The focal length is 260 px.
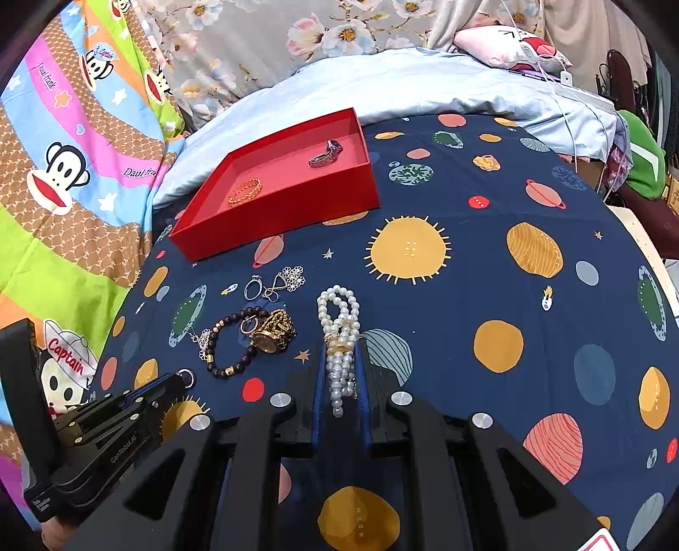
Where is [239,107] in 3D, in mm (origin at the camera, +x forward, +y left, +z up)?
(834, 412, 729)

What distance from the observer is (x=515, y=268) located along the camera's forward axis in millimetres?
165

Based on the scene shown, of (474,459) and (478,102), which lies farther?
(478,102)

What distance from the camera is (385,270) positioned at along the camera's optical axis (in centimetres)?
20.2

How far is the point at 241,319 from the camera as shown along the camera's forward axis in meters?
0.217

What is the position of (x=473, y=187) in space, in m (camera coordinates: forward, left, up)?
(0.231, -0.135, 0.100)

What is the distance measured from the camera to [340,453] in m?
0.131

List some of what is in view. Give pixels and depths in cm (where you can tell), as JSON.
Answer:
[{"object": "white pearl bracelet", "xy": [338, 314]}, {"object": "colourful monkey-print blanket", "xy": [64, 170]}, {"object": "pale blue quilt", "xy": [403, 85], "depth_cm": 46.5}]

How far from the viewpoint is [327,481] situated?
0.122 meters

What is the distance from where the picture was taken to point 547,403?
0.350 feet

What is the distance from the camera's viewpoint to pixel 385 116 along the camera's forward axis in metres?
0.373

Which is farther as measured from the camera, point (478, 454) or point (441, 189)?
point (441, 189)

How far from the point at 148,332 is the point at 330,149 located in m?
0.346

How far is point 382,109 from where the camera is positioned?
37.0 centimetres

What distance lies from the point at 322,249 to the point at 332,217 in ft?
0.131

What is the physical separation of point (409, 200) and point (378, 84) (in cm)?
50.5

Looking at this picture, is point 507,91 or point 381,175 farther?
point 507,91

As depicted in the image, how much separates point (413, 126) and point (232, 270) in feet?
1.116
